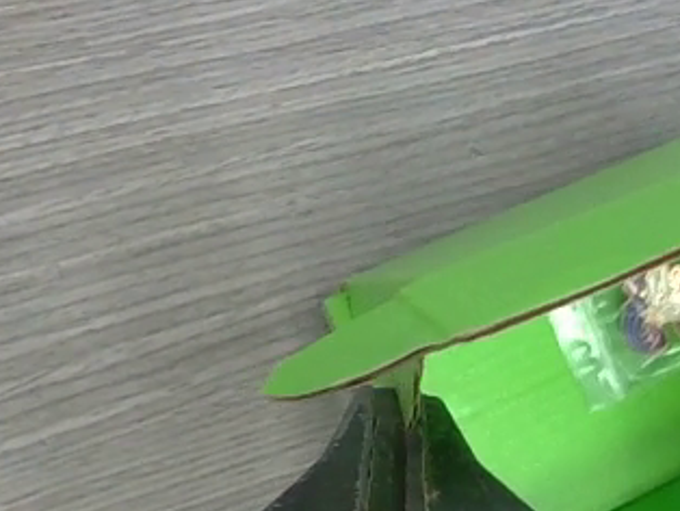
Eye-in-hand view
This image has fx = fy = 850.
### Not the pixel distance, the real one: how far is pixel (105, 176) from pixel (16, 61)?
Taking depth into account, pixel (105, 176) and pixel (16, 61) are 3.5 centimeters apart.

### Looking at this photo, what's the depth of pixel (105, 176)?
Pixel (105, 176) lies at roughly 21.1 centimeters from the camera.

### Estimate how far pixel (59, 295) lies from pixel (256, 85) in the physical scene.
The actual distance between pixel (256, 85) and pixel (59, 295) is close to 7.0 centimeters.

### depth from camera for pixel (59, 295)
The z-distance from the camera to pixel (59, 295) is 20.5 centimeters.

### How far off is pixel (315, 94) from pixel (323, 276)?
The estimated distance from pixel (315, 94) to pixel (323, 276) is 4.7 centimeters.

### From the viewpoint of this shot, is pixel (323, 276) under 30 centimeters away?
yep

